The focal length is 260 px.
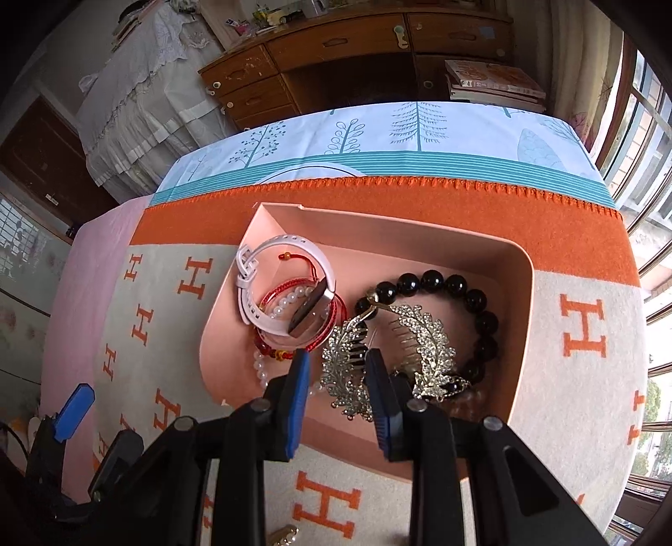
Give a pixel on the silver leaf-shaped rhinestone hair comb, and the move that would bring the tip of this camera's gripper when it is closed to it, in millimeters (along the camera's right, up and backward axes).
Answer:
(423, 335), offset (46, 11, -4)

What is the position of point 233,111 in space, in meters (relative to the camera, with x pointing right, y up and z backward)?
(-0.471, 0.808, -0.892)

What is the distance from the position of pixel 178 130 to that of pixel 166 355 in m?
1.231

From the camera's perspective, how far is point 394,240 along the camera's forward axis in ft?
0.513

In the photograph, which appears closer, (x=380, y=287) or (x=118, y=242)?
(x=380, y=287)

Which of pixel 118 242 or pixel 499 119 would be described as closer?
pixel 499 119

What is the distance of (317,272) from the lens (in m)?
0.191

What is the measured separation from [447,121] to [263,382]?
31.0cm

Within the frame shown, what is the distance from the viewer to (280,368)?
0.170 m

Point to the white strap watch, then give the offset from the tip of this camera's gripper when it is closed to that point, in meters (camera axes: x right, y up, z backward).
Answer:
(273, 290), offset (-0.048, 0.036, -0.058)

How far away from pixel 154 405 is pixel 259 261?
196 mm

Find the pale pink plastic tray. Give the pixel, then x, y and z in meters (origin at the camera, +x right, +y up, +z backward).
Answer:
[521, 335], at (0.089, -0.022, -0.099)

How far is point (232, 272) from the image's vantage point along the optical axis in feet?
0.520

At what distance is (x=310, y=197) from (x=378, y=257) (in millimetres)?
93

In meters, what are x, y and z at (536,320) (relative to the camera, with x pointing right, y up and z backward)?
(0.132, -0.021, -0.131)

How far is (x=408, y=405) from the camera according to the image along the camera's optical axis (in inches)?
3.04

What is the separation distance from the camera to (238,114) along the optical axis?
91.0 centimetres

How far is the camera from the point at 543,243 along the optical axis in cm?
14.5

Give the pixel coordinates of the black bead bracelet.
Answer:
(462, 290)

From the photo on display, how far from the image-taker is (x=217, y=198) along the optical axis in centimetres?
27.4

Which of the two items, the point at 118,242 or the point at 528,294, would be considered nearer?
the point at 528,294
